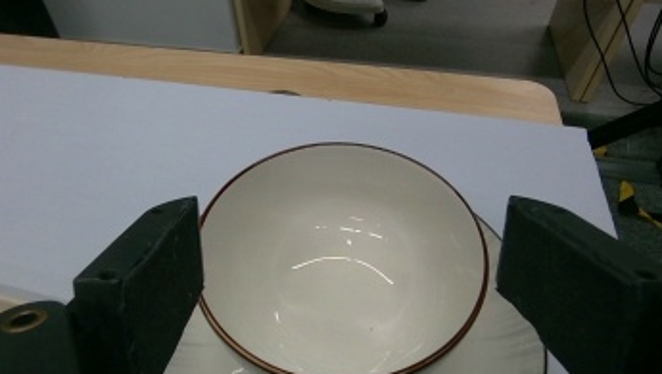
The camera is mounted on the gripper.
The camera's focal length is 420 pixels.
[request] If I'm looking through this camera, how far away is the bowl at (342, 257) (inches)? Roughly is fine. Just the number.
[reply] 9
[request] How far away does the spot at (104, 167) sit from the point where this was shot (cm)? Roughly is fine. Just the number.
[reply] 30
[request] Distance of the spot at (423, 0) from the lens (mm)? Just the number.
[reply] 1871
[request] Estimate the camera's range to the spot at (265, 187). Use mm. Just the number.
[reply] 196
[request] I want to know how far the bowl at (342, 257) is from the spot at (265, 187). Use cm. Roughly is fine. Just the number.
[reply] 6
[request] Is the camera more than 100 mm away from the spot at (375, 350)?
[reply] yes
